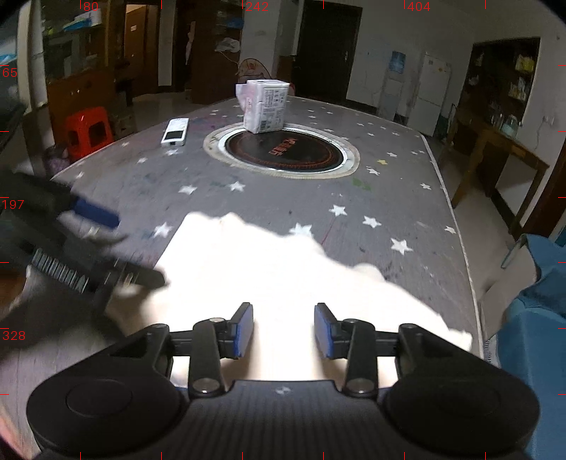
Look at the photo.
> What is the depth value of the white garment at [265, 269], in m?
0.22 meters
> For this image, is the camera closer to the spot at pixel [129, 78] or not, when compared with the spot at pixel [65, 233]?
no
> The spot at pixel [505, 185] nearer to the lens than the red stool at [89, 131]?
no
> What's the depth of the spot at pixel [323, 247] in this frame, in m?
0.29 meters
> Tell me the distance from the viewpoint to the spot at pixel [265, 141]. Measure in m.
0.52 meters
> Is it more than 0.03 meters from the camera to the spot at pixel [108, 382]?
yes
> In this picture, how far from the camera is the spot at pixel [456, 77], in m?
3.04 meters
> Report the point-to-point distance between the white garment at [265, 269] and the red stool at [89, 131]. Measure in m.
2.07 meters
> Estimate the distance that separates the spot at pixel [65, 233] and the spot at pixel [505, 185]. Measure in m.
3.16 meters
